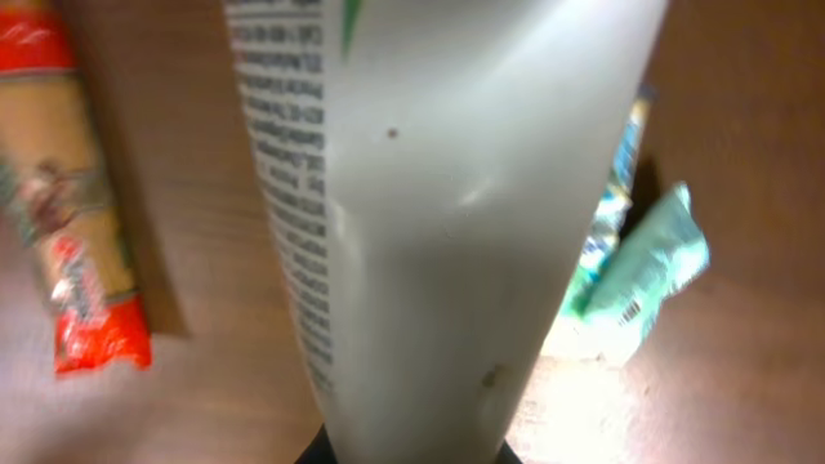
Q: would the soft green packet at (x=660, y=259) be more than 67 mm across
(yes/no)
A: No
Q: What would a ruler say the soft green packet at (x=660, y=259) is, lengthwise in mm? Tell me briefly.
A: Physically, the soft green packet at (x=660, y=259) is about 122 mm in length.
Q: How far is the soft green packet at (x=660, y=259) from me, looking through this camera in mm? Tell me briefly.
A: Measured from the camera, the soft green packet at (x=660, y=259) is 298 mm away.
